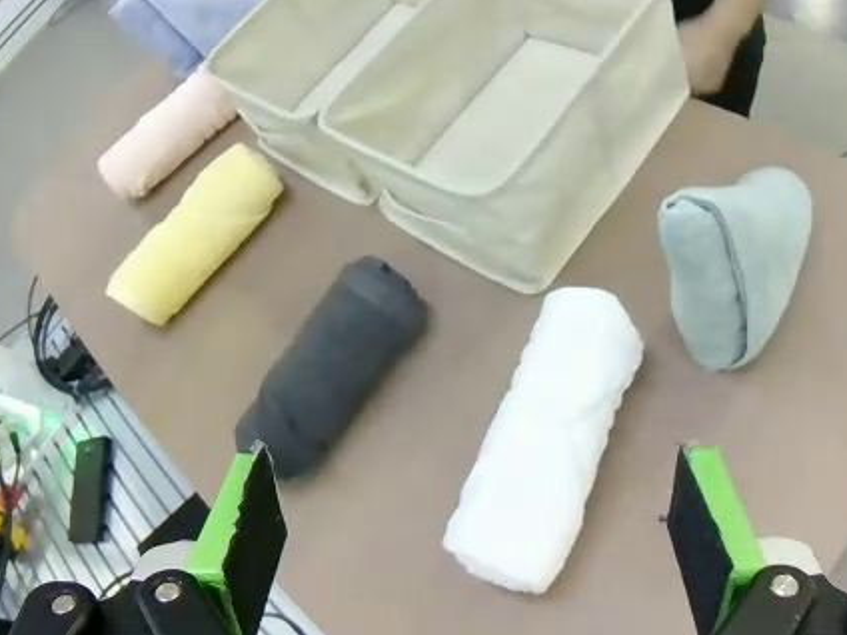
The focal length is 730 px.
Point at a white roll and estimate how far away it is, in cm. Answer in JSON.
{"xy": [514, 524], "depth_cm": 46.2}
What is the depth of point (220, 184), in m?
0.74
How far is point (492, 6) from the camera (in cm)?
73.5
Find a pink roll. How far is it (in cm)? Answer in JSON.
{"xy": [194, 112], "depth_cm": 87.4}
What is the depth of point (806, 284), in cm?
54.8
